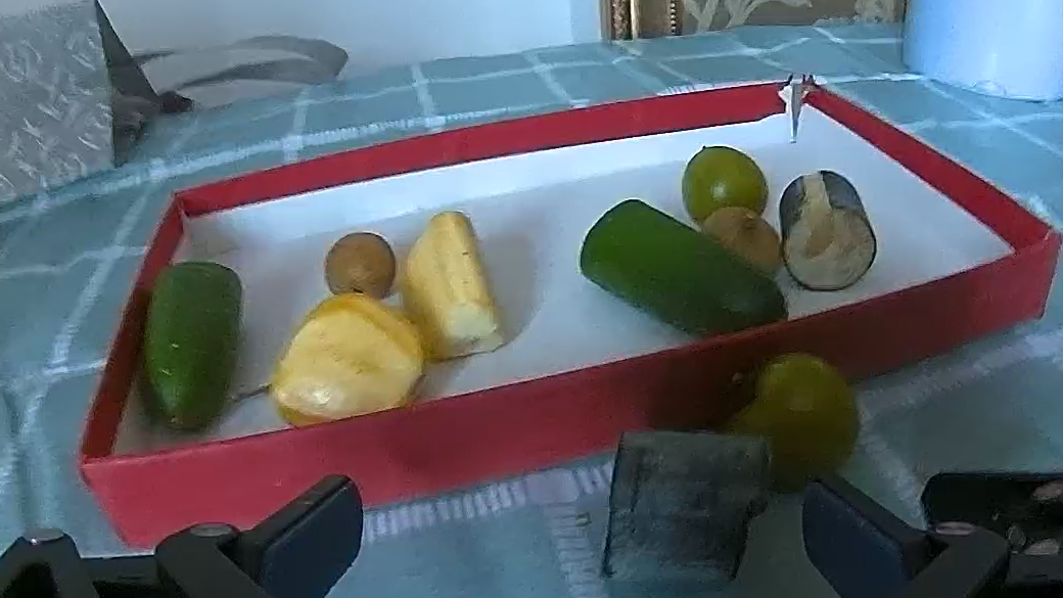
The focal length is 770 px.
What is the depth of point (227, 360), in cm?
22.8
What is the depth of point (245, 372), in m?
0.24
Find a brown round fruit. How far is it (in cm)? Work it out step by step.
Location: (742, 232)
Opposite edges: (713, 211), (780, 257)
Apparent size = √((780 - 713)² + (257 - 211)²) = 81 px
Actual size ≈ 2.9 cm
Distance from the camera = focal length · actual size / apparent size = 770 · 2.9 / 81 = 27.6 cm
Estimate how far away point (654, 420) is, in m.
0.20
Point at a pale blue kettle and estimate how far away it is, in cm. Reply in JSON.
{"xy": [998, 14], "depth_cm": 49.0}
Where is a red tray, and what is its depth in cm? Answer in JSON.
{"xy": [441, 444], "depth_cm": 18.6}
